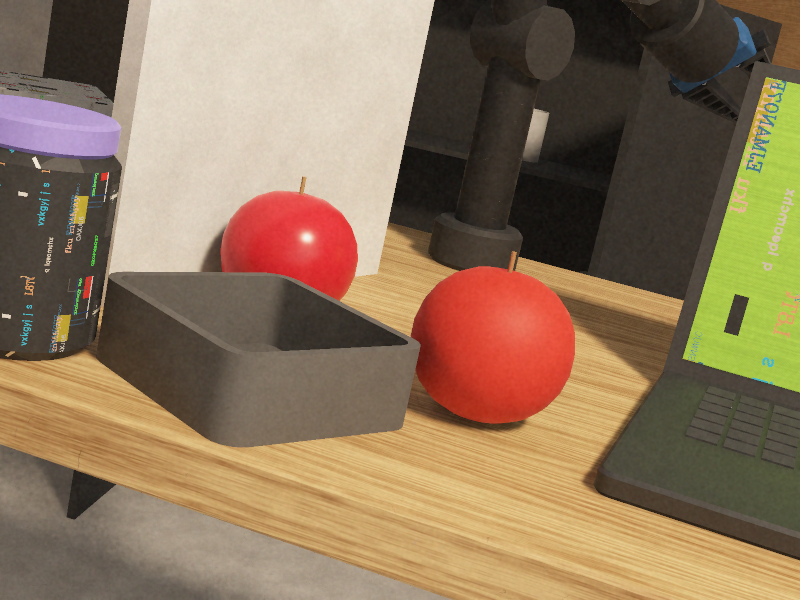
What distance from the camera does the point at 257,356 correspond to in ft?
1.656

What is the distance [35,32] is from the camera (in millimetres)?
1036

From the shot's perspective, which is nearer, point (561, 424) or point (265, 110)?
point (561, 424)

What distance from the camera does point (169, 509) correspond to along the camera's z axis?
2022 millimetres

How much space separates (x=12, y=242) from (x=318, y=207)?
20.1 cm

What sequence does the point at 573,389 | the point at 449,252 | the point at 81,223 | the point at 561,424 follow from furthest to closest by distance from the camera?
the point at 449,252 → the point at 573,389 → the point at 561,424 → the point at 81,223

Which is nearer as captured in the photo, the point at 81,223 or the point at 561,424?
the point at 81,223

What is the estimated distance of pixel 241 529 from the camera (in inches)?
78.97

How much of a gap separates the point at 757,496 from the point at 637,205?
1.232 meters

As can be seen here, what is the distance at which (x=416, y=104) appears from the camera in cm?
231.1

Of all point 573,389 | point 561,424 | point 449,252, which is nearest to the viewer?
point 561,424

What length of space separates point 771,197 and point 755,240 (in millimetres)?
27

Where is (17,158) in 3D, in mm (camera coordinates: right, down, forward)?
(-165, -61, 531)

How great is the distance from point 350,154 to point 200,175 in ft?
0.466

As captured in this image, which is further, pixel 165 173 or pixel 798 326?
pixel 798 326

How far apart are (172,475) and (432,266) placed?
461 mm

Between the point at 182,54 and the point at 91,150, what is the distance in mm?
129

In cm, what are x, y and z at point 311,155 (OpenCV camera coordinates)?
(-5.6, -9.1, 77.6)

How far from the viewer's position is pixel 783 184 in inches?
28.89

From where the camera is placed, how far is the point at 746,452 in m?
0.609

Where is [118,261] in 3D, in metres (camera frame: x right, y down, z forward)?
(-0.152, -0.021, 0.663)

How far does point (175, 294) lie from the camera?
0.606 metres

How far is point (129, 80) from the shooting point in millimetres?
639
